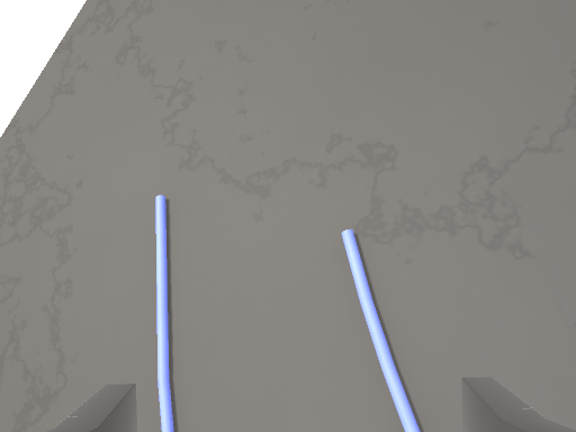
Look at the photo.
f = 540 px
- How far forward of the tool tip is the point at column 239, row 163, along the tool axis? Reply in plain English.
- 121 millimetres from the fingertips.
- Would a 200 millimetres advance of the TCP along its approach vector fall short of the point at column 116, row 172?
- nope
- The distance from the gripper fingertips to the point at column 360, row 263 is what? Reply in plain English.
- It measures 83 millimetres.
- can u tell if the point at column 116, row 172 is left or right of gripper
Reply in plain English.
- Left, I think.
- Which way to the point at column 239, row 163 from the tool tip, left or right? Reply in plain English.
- From what I can see, left.
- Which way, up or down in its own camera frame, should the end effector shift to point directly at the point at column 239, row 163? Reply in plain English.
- Up, in the camera frame.
